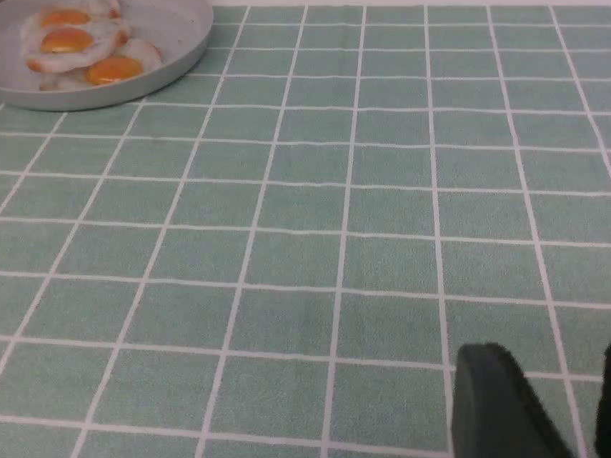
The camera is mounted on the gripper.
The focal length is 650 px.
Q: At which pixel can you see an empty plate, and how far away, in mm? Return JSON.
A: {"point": null, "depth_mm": null}
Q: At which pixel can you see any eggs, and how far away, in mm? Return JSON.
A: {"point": [70, 41], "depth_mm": 473}
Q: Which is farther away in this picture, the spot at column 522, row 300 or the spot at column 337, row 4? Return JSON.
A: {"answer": "spot at column 337, row 4"}
